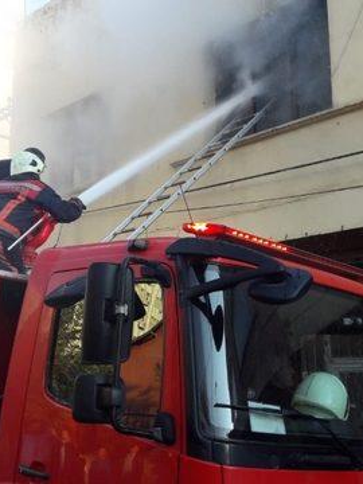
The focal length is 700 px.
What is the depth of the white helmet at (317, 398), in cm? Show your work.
Endpoints: (291, 400), (349, 400)
True size ≈ 22.0 cm
Apparent size = 349 - 291 = 58 px
Depth = focal length · true size / apparent size = 700 · 22.0 / 58 = 265.5 cm
